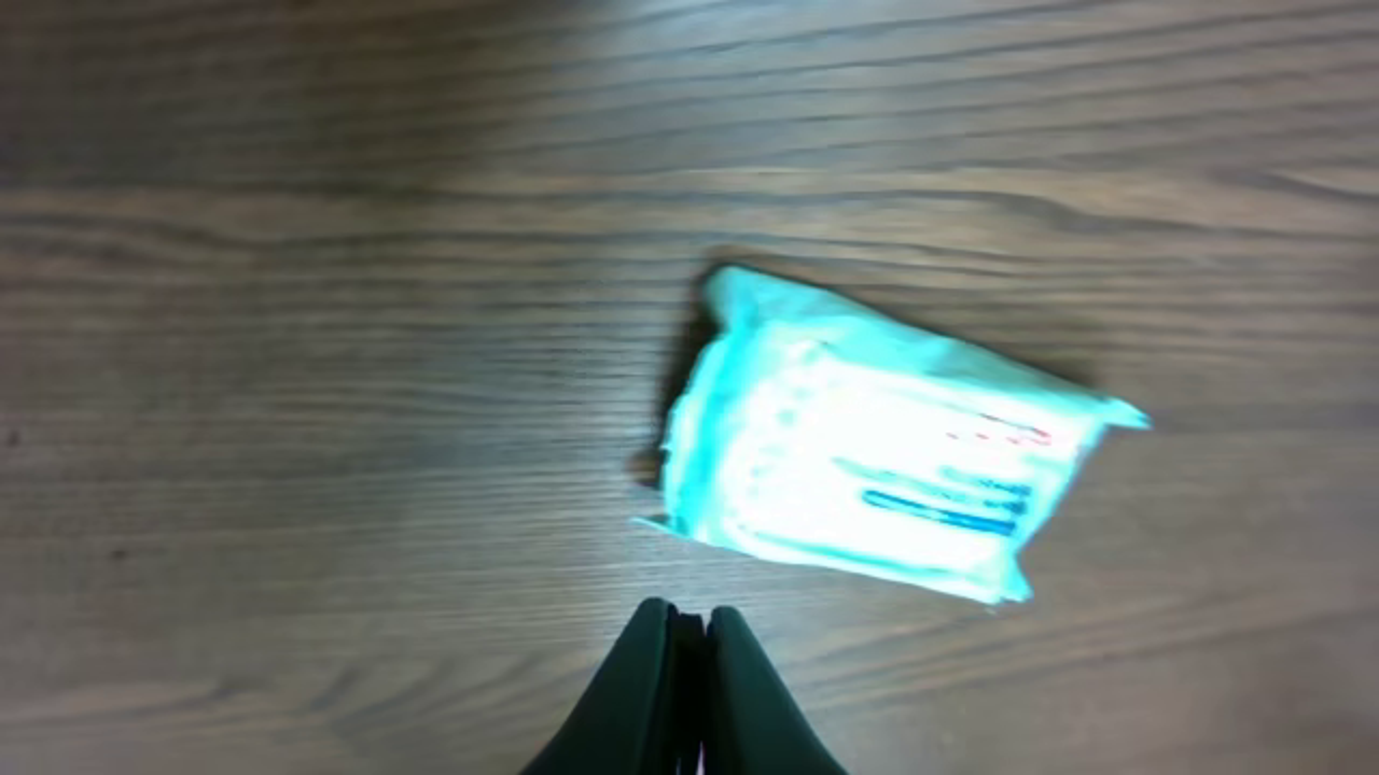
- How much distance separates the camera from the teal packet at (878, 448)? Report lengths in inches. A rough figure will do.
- 7 in
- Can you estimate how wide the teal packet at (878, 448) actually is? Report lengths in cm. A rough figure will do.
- 7 cm
